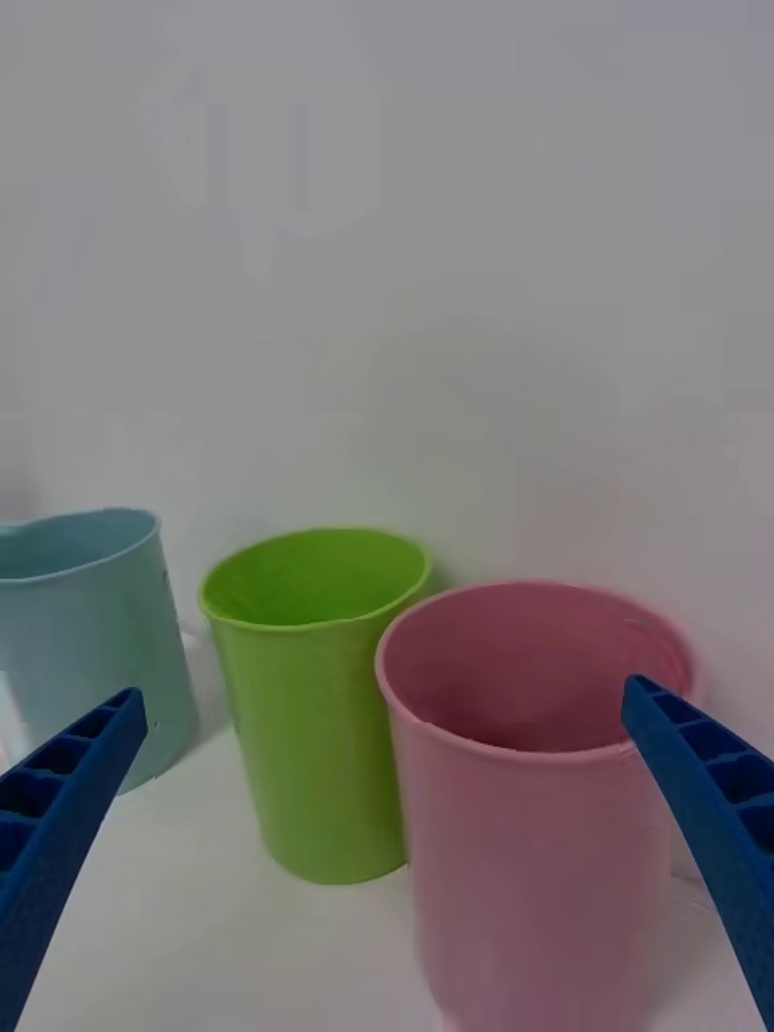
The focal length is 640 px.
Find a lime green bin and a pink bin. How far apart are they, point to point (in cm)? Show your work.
Lime green bin: pixel (315, 726), depth ≈ 40.8 cm
Pink bin: pixel (534, 839), depth ≈ 28.3 cm
Gap in the image plane ≈ 11.2 cm
Depth gap = 40.8 − 28.3 = 12.5 cm
Distance = √(gap in the image plane² + depth gap²) = √(11.2² + 12.5²) = 16.8 cm
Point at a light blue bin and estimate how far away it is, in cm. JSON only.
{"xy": [81, 631], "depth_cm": 51.1}
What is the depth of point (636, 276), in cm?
34.6
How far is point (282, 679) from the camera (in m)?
0.394
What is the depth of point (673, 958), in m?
0.393
